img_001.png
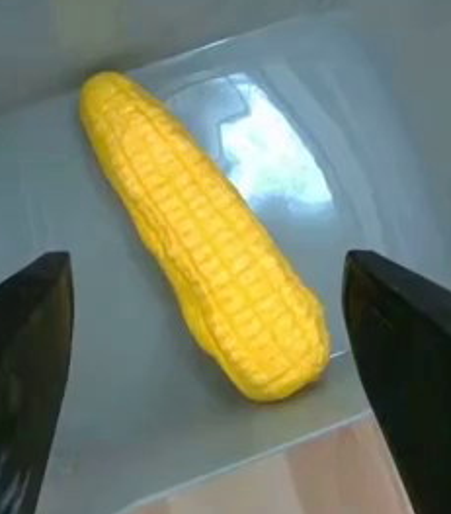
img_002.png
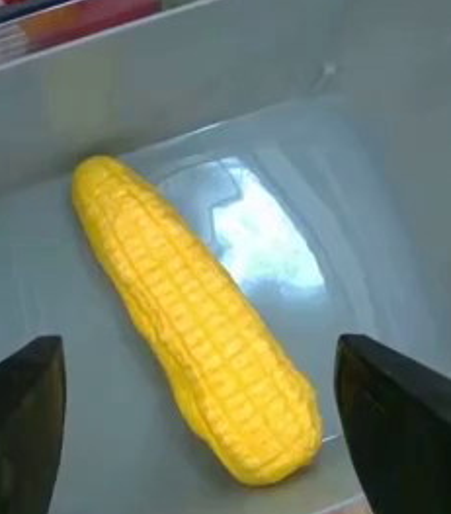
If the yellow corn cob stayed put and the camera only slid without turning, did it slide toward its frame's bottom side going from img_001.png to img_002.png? no
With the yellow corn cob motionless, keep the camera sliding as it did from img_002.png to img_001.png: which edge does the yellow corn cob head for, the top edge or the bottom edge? the top edge
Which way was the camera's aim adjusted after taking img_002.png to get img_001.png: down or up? down
